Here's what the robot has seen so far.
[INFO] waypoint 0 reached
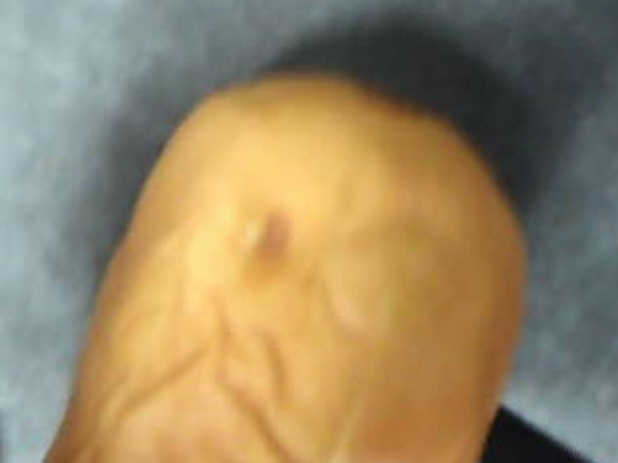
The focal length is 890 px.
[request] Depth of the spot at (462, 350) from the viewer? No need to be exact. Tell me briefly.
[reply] The camera is 10 cm from the spot at (462, 350).
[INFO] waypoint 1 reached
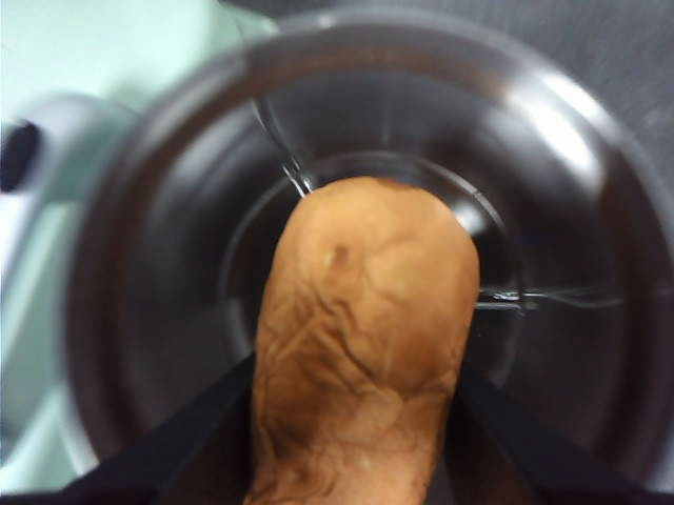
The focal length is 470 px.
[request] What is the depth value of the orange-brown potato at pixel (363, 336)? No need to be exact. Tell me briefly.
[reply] About 8 cm from the camera.
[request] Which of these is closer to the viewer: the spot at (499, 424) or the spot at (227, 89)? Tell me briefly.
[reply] The spot at (499, 424) is closer.
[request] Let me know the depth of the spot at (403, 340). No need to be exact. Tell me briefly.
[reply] It's about 9 cm away.
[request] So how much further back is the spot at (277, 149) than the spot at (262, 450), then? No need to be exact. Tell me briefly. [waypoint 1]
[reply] By about 7 cm.
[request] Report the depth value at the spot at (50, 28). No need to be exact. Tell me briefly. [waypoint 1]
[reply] I'd say 18 cm.
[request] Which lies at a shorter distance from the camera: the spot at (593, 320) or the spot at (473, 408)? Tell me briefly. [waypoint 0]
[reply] The spot at (473, 408) is nearer the lens.
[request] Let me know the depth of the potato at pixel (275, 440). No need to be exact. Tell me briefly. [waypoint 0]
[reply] 10 cm from the camera.
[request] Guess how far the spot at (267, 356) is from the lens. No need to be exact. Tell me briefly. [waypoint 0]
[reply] Looks like 10 cm.
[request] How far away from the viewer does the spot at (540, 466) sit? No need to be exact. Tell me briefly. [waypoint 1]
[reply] I'd say 7 cm.
